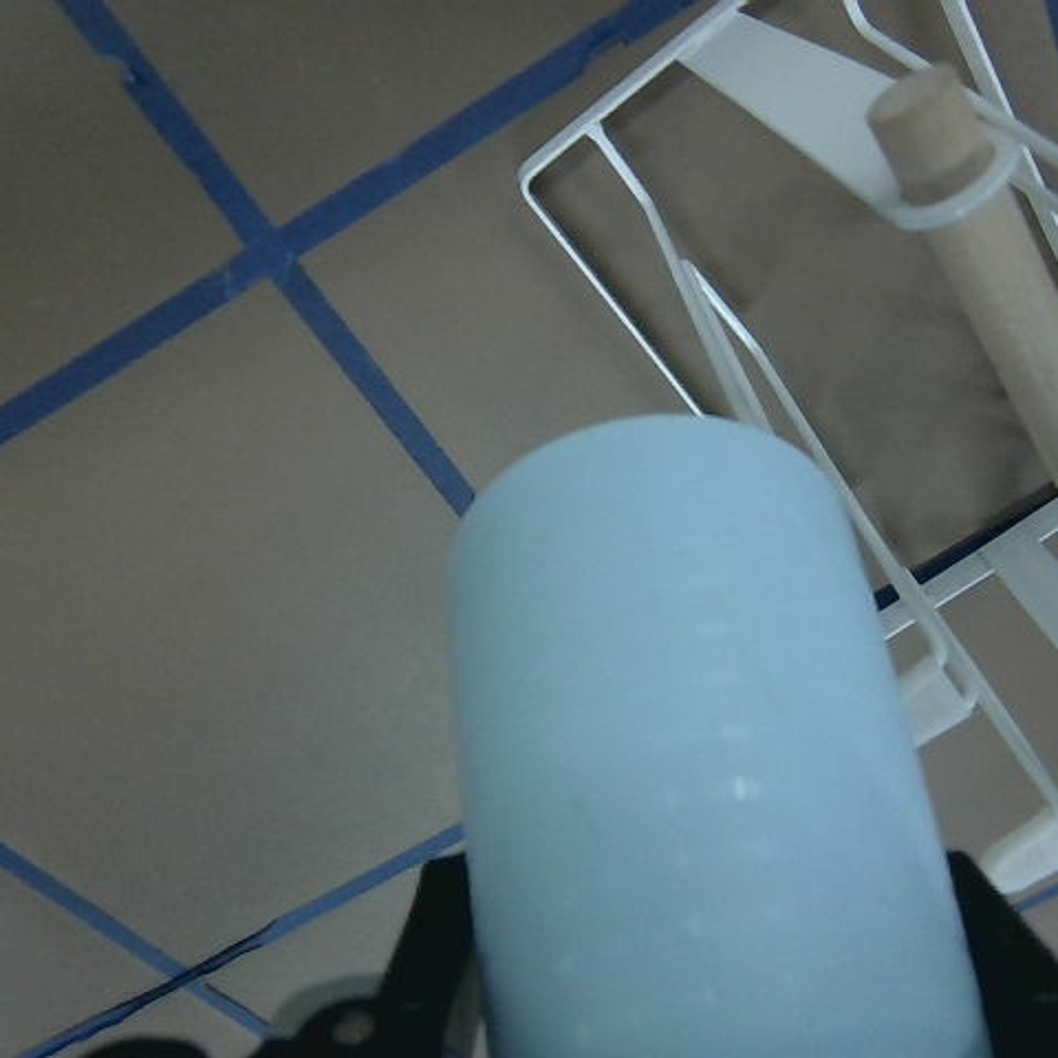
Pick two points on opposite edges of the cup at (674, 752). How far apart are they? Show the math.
Physical size ≈ 6.5 cm
Endpoints: (461, 776), (910, 726)
Apparent size = √((910 − 461)² + (776 − 726)²) = 452 px
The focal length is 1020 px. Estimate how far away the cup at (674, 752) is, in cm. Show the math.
Depth = focal length × physical size ÷ apparent size = 1020 × 6.5 ÷ 452 = 14.7 cm
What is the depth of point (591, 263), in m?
0.317
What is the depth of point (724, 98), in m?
0.298
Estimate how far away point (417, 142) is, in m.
0.291
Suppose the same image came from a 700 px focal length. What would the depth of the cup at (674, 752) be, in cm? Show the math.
Depth = focal length × physical size ÷ apparent size = 700 × 6.5 ÷ 452 = 10.1 cm
